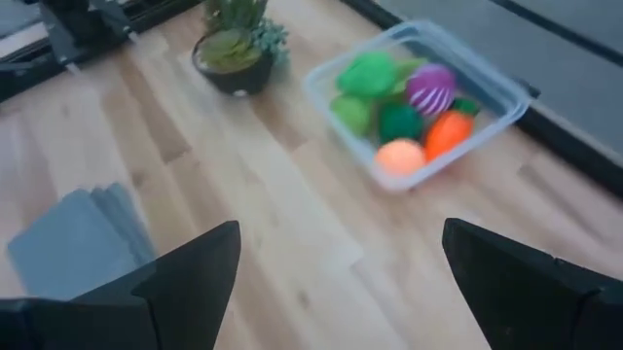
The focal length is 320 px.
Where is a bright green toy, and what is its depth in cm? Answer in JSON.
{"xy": [366, 81], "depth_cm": 33.2}
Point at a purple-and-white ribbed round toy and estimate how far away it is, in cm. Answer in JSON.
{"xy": [431, 86], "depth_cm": 31.5}
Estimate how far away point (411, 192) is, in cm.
33.6
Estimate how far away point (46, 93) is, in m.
0.493
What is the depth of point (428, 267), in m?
0.297
